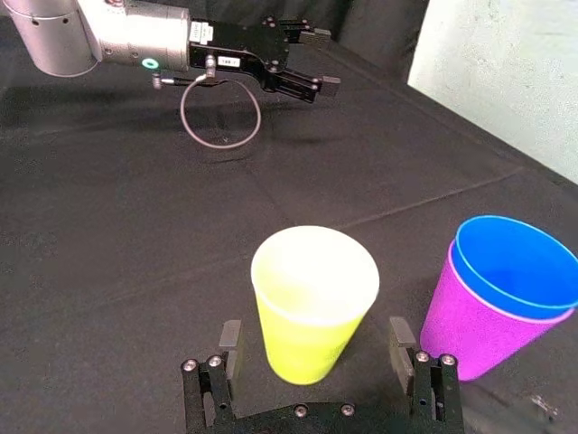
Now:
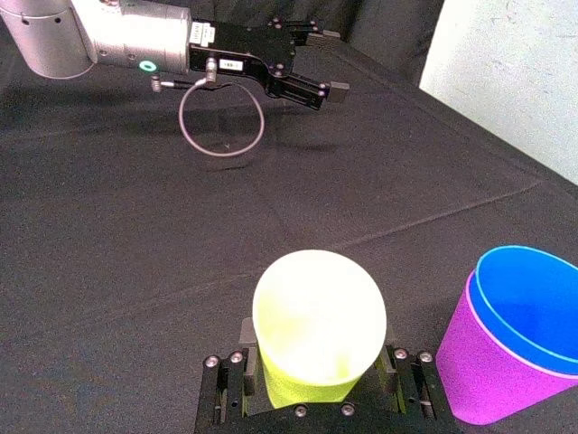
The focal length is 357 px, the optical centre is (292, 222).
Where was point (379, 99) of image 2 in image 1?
[369, 95]
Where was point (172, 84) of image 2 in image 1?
[172, 81]
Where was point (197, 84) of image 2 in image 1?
[197, 80]
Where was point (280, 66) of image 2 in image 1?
[275, 62]
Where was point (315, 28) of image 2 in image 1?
[307, 26]
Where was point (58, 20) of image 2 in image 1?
[65, 21]
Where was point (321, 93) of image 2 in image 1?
[315, 87]
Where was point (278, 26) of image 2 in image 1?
[272, 25]
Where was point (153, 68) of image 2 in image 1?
[155, 65]
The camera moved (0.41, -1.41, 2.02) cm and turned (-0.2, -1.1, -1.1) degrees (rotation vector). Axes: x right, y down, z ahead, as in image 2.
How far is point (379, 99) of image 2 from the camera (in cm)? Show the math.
Same point in image 1: (369, 95)
Lens distortion: small
With the camera's turn undone = (369, 95) rotated by (0.2, 1.1, 1.1) degrees = (379, 95)
Parallax in y = 95 − 99 = -4 px, too small to triangulate
Depth by eye ≈ 53.8 cm
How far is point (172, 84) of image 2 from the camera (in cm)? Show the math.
Same point in image 1: (172, 81)
Lens distortion: small
With the camera's turn undone = (172, 81) rotated by (0.2, 1.1, 1.1) degrees = (182, 78)
Parallax in x = 182 − 172 = 10 px
Pixels from centre = 182 − 292 = -110 px
Depth = (focal length × move right − pixels from centre × move ahead) / parallax = (357 × 0.41 − (-110) × 2.02) / 10 = (146.37 − (-222.2)) / 10 = 368.57 / 10 = 36.9 cm
